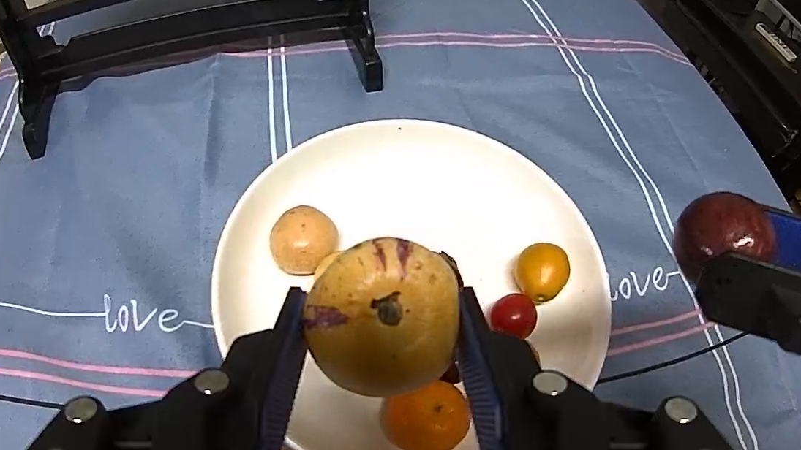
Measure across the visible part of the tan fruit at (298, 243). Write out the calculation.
True size ≈ 4.5 cm
Edges: (277, 266), (326, 215)
Size in the image = √((326 − 277)² + (266 − 215)²) = 71 px
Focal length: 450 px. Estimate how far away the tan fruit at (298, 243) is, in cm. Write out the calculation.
Distance from the camera = focal length × true size / size in the image = 450 × 4.5 / 71 = 28.5 cm
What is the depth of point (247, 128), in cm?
37.0
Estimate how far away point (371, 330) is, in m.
0.10
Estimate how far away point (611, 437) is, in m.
0.07
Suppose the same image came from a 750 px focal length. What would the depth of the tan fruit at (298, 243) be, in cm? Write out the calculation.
Distance from the camera = focal length × true size / size in the image = 750 × 4.5 / 71 = 47.5 cm
